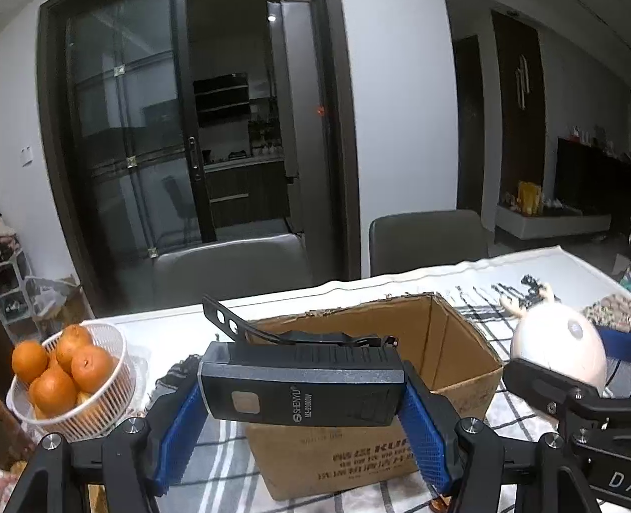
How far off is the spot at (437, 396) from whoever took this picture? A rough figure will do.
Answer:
approx. 8 centimeters
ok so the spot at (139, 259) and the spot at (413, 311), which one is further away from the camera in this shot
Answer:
the spot at (139, 259)
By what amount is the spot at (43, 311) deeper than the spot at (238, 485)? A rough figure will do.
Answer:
approx. 83 centimeters
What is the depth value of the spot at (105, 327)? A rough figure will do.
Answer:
approx. 46 centimeters
